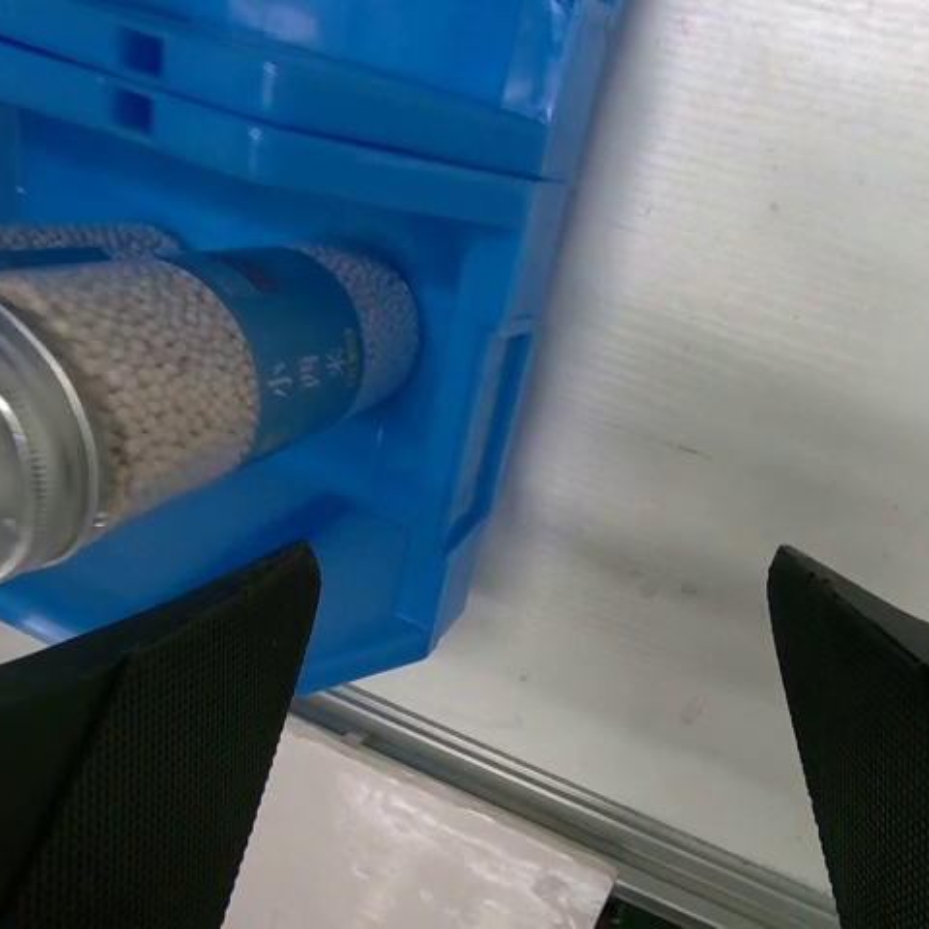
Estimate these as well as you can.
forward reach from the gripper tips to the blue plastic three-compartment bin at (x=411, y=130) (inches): 3.0
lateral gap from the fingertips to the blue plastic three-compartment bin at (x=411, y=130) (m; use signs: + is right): -0.028
